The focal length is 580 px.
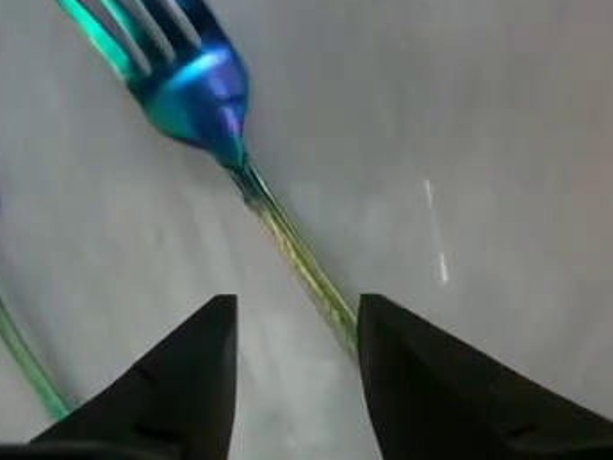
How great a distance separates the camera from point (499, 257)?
0.553 feet

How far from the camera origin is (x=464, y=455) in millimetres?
71

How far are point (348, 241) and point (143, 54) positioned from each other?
0.075 meters

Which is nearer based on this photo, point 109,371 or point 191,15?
point 191,15

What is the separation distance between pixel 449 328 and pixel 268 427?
0.221ft

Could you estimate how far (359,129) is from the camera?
15.2 centimetres

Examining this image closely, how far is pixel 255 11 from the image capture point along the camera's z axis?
0.139 meters

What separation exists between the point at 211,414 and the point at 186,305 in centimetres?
10.7

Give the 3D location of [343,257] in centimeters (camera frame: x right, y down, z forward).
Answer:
(1.0, 0.8, 16.7)

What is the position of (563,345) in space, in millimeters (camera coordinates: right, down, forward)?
(77, 35, 182)

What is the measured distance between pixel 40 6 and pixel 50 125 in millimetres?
30

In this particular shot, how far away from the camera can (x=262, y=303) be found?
17.3 centimetres

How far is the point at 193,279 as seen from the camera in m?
0.169

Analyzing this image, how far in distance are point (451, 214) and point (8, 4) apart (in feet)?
0.415

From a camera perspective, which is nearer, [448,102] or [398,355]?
[398,355]

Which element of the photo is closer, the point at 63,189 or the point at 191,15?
the point at 191,15

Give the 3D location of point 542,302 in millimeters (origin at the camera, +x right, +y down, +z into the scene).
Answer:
(68, 21, 175)

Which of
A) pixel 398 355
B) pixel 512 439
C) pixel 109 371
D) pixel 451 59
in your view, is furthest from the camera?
pixel 109 371

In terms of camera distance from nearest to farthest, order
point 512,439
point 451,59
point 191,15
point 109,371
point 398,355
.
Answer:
point 512,439, point 398,355, point 191,15, point 451,59, point 109,371

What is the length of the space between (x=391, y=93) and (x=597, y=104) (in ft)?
0.170

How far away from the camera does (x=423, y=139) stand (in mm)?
154

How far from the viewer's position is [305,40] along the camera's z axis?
142 millimetres

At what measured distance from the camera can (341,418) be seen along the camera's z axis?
192 mm
